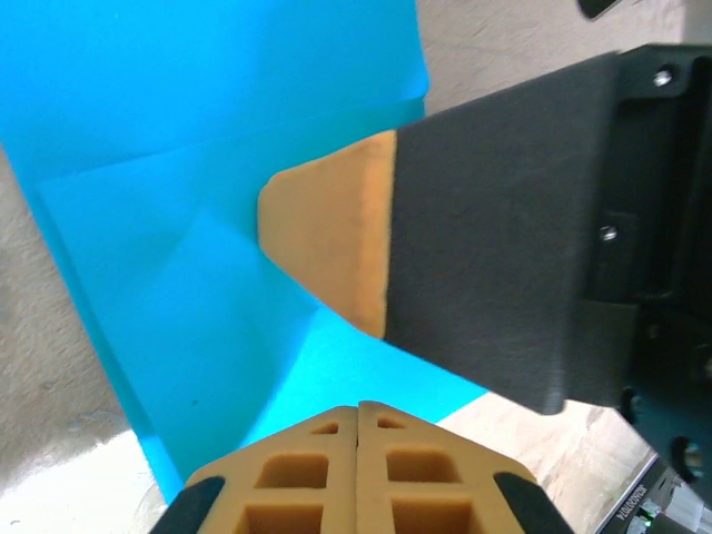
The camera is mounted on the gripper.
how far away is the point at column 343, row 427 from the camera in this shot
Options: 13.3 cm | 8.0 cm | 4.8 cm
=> 8.0 cm
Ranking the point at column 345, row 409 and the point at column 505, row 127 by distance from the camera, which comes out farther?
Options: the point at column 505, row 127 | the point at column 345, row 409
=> the point at column 345, row 409
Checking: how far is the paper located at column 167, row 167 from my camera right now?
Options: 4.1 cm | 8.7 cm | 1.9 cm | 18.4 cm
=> 8.7 cm
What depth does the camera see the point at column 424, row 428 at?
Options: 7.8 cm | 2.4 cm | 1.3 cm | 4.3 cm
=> 7.8 cm
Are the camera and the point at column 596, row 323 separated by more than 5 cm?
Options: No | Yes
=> Yes
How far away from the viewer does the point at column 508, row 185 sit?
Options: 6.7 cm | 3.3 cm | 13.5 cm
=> 6.7 cm
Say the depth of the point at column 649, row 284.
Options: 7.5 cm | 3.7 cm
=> 7.5 cm
